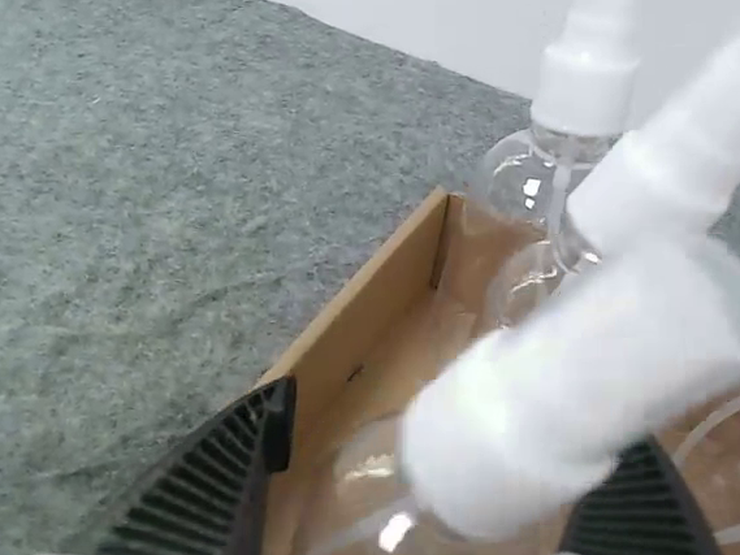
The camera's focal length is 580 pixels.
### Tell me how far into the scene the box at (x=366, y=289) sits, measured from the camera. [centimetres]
Around 18.6cm.

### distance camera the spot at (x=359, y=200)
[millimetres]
Around 287mm.

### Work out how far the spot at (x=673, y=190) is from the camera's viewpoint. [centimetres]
Around 9.0cm.

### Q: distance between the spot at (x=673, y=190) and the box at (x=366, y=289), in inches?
Around 4.3in.

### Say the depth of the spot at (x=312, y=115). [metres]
Around 0.330m.

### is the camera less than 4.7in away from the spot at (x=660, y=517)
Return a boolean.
True

